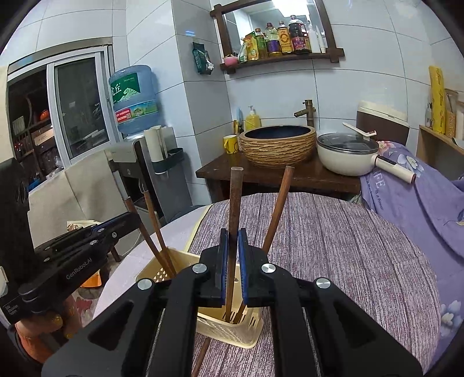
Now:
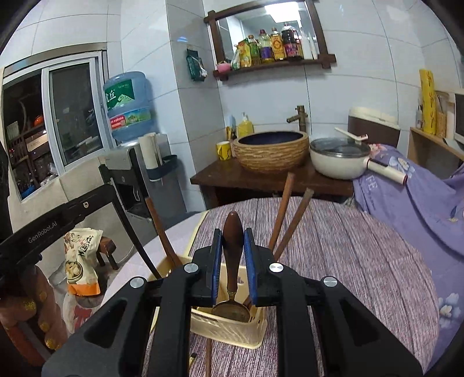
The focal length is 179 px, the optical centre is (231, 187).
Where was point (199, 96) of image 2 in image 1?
[205, 89]
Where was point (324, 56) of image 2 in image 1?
[332, 50]
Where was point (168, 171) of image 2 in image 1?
[174, 164]
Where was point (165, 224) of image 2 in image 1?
[168, 218]
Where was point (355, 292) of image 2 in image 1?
[357, 294]
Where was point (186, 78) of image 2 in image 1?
[193, 71]
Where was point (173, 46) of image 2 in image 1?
[179, 39]
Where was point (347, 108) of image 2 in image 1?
[356, 103]
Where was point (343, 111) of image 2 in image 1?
[352, 106]
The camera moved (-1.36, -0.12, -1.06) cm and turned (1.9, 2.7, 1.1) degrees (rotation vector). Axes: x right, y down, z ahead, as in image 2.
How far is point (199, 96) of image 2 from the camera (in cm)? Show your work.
Same point in image 1: (205, 89)
Lens distortion: too large to triangulate
Depth ~ 94.3 cm
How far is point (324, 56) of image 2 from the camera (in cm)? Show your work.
Same point in image 1: (332, 50)
Lens distortion: too large to triangulate
Depth ~ 68.0 cm
